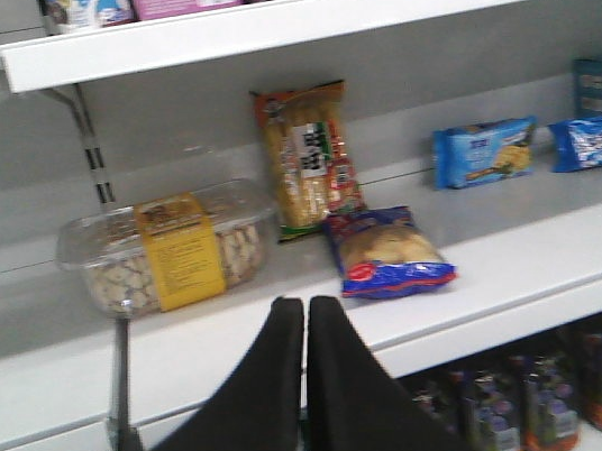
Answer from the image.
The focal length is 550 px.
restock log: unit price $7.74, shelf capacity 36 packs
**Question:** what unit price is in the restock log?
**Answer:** $7.74 per unit

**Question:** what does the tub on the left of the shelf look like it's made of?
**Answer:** It looks like clear plastic.

**Question:** Range to point (498, 360)? Measure in metres. A rough figure will do.
**Answer:** Around 0.69m

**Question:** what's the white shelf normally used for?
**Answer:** It's for storing or displaying goods, like the packaged snacks here.

**Question:** Tell me if point (256, 370) is beyond 0.2m from the camera.
**Answer:** No

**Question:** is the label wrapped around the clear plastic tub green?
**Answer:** No, the label on the clear tub is yellow.

**Question:** What depth does the camera see the blue snack bag at (389, 254) at? Measure in metres. A rough figure will do.
**Answer:** Around 0.58m

